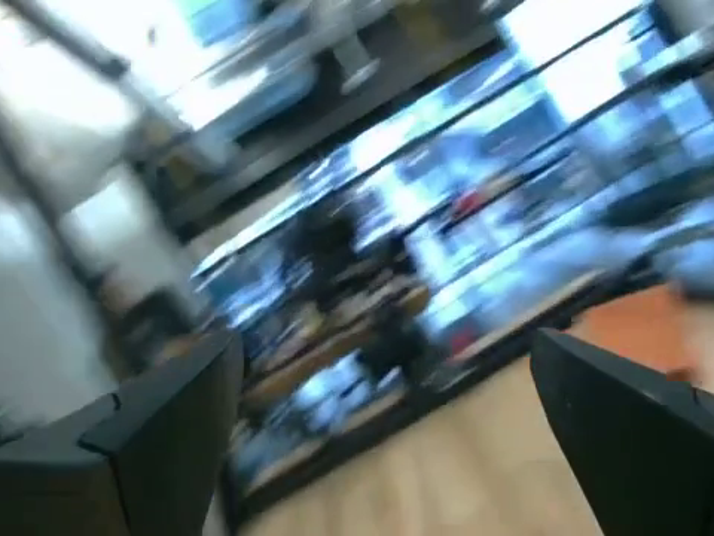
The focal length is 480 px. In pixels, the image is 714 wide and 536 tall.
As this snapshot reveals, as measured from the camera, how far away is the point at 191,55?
3.029m

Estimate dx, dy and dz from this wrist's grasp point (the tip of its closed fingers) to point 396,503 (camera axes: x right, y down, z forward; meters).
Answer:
(0.037, 0.266, 0.473)

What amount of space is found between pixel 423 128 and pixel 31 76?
87.51 inches

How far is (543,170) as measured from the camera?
309.6 cm

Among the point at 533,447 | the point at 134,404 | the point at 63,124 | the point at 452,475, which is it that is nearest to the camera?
the point at 134,404

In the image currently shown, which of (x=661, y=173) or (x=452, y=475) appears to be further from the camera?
(x=661, y=173)

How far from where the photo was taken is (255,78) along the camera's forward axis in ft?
10.088

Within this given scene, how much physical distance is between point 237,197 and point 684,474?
124.51 inches

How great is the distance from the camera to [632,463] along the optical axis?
77 millimetres

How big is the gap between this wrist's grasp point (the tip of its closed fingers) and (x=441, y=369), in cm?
73.8

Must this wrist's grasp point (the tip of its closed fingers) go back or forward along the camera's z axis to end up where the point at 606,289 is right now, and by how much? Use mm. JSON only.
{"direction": "forward", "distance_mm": 678}

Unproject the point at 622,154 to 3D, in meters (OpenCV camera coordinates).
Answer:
(1.686, -0.722, 3.056)

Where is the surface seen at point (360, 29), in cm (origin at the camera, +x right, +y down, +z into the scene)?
(2.4, -154.2, 310.8)

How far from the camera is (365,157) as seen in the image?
3.128 meters

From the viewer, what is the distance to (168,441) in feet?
0.226

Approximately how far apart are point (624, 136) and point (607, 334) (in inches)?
115.18

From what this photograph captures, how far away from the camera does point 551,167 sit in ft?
10.146

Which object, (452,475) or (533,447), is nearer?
(533,447)

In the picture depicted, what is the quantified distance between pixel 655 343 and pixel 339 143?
2.755 m

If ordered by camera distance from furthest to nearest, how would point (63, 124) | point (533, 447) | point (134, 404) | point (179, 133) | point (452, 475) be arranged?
point (179, 133) → point (63, 124) → point (452, 475) → point (533, 447) → point (134, 404)

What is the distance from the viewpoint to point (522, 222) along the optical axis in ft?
10.175

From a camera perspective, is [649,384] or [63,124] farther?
[63,124]

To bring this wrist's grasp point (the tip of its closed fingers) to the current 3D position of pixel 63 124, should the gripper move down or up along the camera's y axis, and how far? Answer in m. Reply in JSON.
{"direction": "up", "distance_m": 0.793}

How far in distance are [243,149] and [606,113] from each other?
7.650 ft

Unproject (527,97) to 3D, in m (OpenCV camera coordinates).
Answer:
(1.095, -1.095, 3.099)

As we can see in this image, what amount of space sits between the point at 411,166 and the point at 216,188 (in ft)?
4.111

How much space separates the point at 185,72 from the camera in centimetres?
303.0
